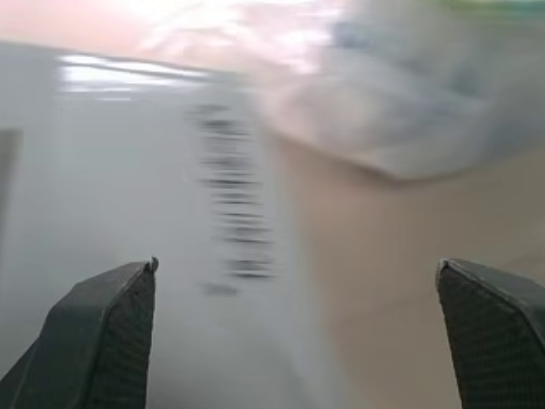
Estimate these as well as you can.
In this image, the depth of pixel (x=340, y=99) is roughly 15.3 in.
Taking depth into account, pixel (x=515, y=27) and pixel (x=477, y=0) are 1.0 in apart.
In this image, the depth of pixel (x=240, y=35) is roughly 17.5 in.
